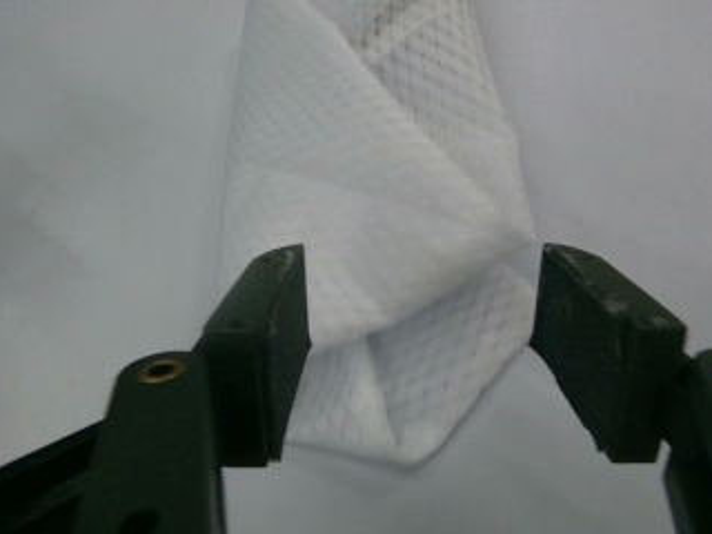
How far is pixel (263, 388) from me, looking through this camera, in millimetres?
Roughly 73 millimetres.
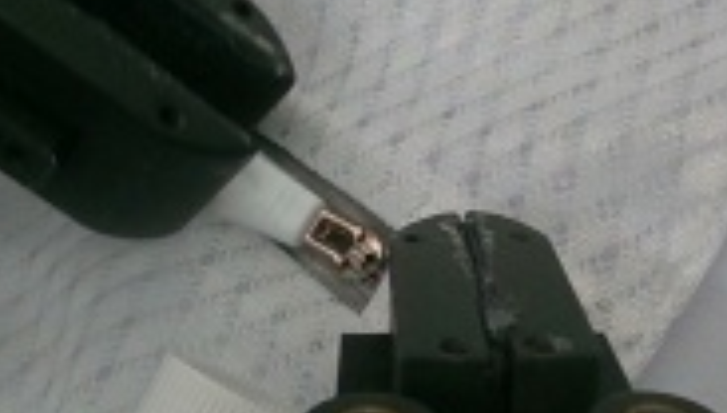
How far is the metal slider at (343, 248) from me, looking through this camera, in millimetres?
Roughly 120 millimetres.
